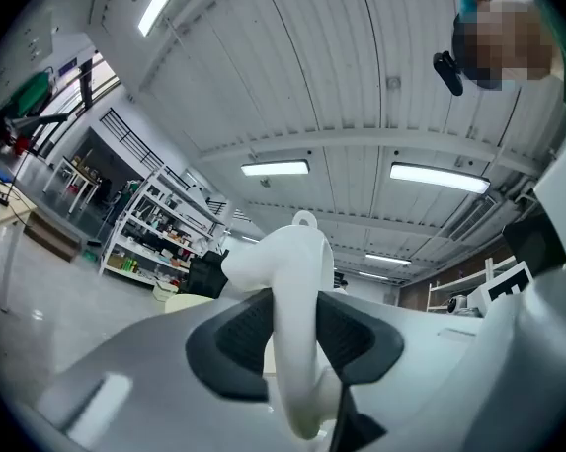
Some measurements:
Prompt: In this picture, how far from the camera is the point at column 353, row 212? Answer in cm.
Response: Roughly 287.0 centimetres

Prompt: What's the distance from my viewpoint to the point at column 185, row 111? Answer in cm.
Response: Roughly 189.0 centimetres

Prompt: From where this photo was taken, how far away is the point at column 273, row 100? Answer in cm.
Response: Roughly 141.5 centimetres

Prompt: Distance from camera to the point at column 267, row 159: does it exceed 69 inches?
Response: Yes

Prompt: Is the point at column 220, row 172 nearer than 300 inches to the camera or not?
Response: Yes

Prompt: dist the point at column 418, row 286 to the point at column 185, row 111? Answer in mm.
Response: Roughly 8169 millimetres

